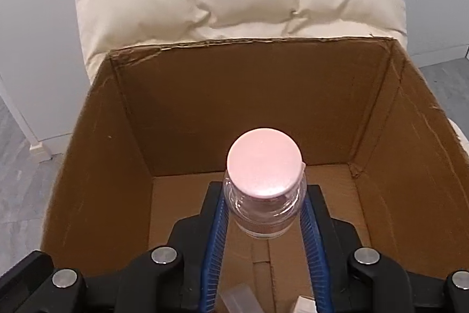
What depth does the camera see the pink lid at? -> 9 cm
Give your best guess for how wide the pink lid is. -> 2 cm
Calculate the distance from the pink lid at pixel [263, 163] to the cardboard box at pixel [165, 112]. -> 29 cm
